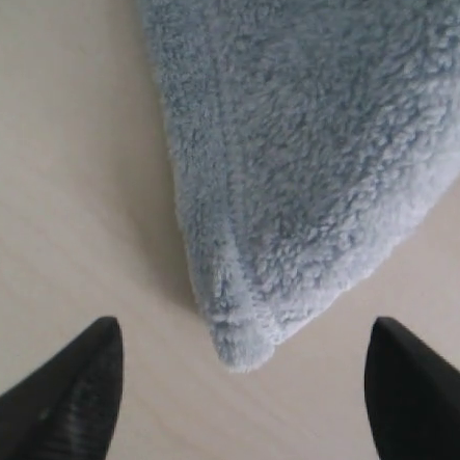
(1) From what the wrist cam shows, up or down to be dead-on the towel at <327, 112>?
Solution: up
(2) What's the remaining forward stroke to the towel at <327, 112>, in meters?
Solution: 0.021
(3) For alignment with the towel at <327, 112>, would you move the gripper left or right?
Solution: right
